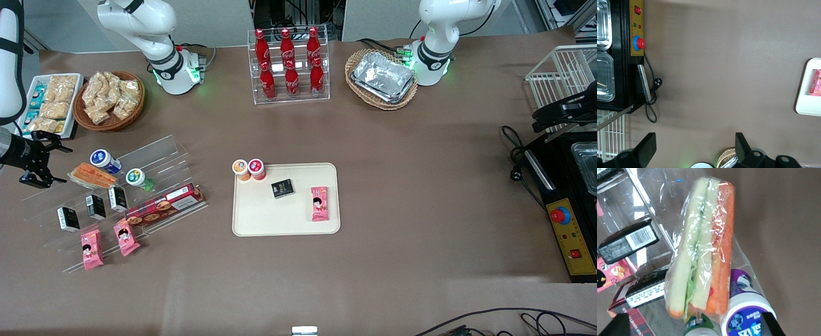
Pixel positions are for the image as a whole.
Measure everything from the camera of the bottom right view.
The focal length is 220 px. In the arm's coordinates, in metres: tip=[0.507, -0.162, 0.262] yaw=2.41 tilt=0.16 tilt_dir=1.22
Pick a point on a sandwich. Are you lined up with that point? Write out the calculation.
Sandwich: pixel (700, 249)
Spot straight below the gripper: (697, 300)
Gap right in the picture ~ 0.003 m
Gap up in the picture ~ 0.031 m
Picture right, in the arm's axes = (cos(yaw), sin(yaw)) = (cos(2.41), sin(2.41)) = (-0.744, 0.668)
Picture up, in the arm's axes = (-sin(yaw), cos(yaw)) = (-0.668, -0.744)
Move = gap right * picture right + gap up * picture up = 0.003 * (-0.744, 0.668) + 0.031 * (-0.668, -0.744) = (-0.023, -0.021) m
Target = tip + move = (0.507, -0.162) + (-0.023, -0.021) = (0.484, -0.183) m
Length of the move = sqrt((-0.023)**2 + (-0.021)**2) = 0.031 m
Lined up (within 0.02 m)? 0.031 >= 0.02, so no
